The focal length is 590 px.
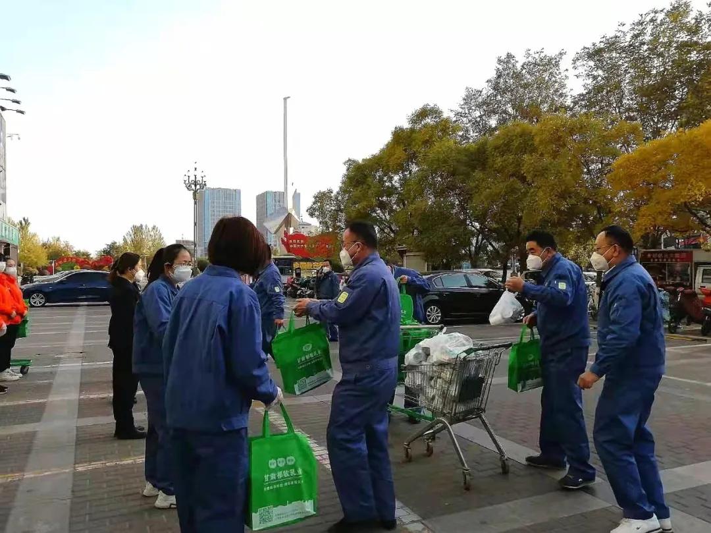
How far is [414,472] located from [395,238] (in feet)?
79.1

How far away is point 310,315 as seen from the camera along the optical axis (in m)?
3.72

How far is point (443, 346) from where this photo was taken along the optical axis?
14.3 feet

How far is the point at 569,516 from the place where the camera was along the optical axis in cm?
384

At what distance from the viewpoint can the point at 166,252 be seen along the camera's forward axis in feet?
14.1

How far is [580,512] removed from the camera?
3904mm

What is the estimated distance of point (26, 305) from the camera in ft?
28.9

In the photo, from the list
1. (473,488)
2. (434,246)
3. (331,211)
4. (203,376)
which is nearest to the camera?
(203,376)

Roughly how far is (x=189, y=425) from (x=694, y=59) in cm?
2143

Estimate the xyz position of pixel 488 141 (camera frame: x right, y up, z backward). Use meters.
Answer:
(5.15, 4.81, -22.61)

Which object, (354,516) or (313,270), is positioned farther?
(313,270)

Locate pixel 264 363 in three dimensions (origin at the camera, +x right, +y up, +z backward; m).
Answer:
(-0.40, -0.42, -2.55)

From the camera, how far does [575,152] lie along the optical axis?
18.4 meters

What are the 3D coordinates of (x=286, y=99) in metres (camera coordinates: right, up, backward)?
(-6.40, 15.41, -53.94)

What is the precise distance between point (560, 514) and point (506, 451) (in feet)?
4.29

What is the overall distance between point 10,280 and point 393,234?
73.8 feet

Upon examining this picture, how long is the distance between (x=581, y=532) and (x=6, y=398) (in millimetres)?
7027

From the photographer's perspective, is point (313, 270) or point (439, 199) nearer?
point (439, 199)

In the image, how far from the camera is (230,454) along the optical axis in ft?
8.13

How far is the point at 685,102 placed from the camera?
61.7ft

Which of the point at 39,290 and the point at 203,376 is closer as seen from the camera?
the point at 203,376

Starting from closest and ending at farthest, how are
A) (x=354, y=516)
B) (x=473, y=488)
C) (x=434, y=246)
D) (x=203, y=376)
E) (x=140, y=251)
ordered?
(x=203, y=376) → (x=354, y=516) → (x=473, y=488) → (x=434, y=246) → (x=140, y=251)

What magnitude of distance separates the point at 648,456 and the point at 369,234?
86.8 inches
